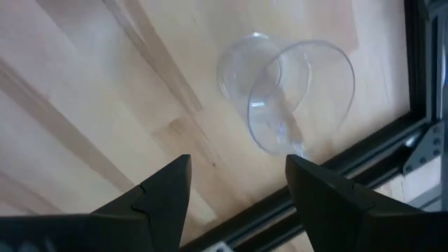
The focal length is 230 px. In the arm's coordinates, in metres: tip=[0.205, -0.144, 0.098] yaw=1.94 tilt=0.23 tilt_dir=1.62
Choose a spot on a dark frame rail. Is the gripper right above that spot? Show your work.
Dark frame rail: at (379, 140)
Where the gripper would land: (208, 95)
Error right in the image ≈ 0.208 m
Error up in the image ≈ -0.069 m
Image right, in the arm's axes = (cos(yaw), sin(yaw)) = (cos(1.94), sin(1.94)) = (-0.361, 0.933)
Image up, in the arm's axes = (-sin(yaw), cos(yaw)) = (-0.933, -0.361)
Move = error right · image right + error up · image up = 0.208 · (-0.361, 0.933) + (-0.069) · (-0.933, -0.361) = (-0.011, 0.219) m
New position = tip + move = (0.205, -0.144) + (-0.011, 0.219) = (0.194, 0.075) m
Length of the move = √((-0.011)² + 0.219²) = 0.219 m
Lined up (within 0.02 m)? 0.219 ≥ 0.02, so no
